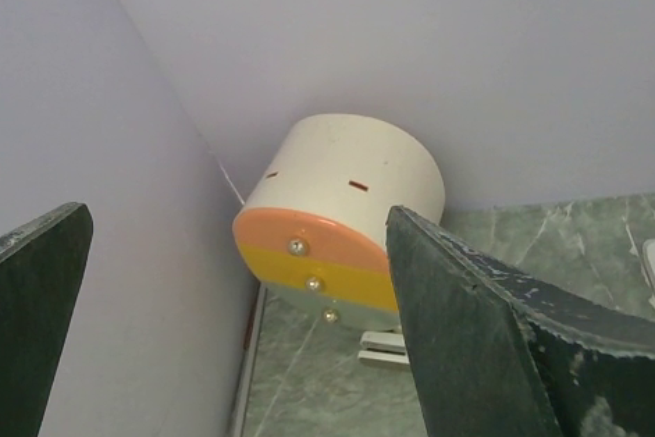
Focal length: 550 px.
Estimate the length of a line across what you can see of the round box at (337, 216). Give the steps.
True size ≈ 27.1 cm
Opposite edges: (303, 306), (376, 119)
Apparent size = √((376 − 303)² + (306 − 119)²) = 201 px
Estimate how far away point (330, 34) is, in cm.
65.3
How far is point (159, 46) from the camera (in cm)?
70.4
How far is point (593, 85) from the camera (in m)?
0.65
